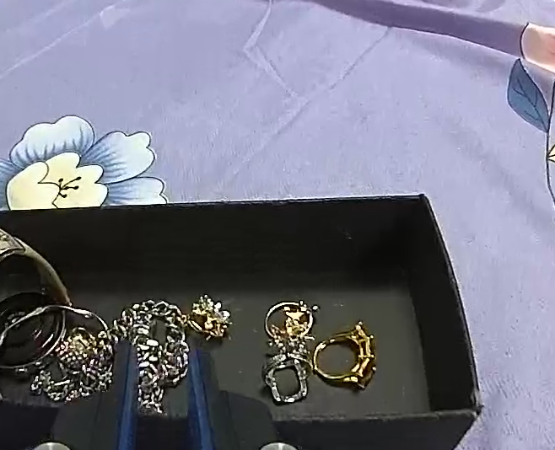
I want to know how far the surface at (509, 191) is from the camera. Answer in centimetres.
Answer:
Depth: 25.6 cm.
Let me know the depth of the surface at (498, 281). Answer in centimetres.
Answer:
That's 21.6 cm.
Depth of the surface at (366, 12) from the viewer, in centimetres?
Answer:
Around 40.2 cm.
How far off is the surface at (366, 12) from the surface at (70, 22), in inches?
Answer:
My estimate is 10.5 in.
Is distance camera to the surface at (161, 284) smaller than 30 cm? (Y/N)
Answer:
Y
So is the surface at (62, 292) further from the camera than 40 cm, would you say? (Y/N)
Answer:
N
